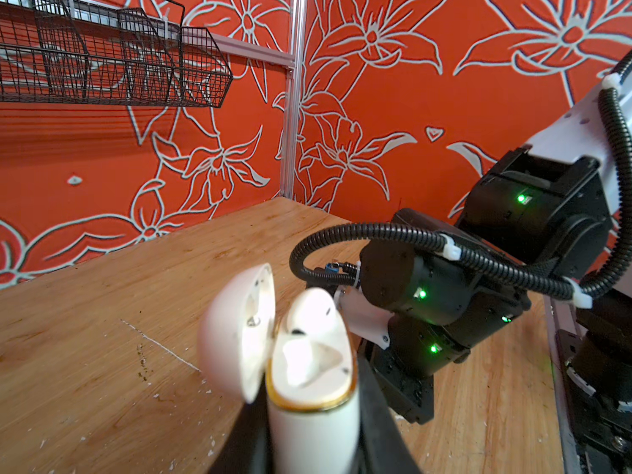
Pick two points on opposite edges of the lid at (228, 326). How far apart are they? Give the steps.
Actual size ≈ 1.9 cm
Endpoints: (201, 320), (272, 336)
Size in the image = √((272 - 201)² + (336 - 320)²) = 73 px
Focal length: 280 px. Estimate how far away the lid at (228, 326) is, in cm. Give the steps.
Depth = focal length × actual size / size in the image = 280 × 1.9 / 73 = 7.3 cm
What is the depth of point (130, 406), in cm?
30.1
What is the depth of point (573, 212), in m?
0.19
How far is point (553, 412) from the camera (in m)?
0.34
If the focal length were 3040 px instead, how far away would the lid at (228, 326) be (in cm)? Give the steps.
Depth = focal length × actual size / size in the image = 3040 × 1.9 / 73 = 79.1 cm
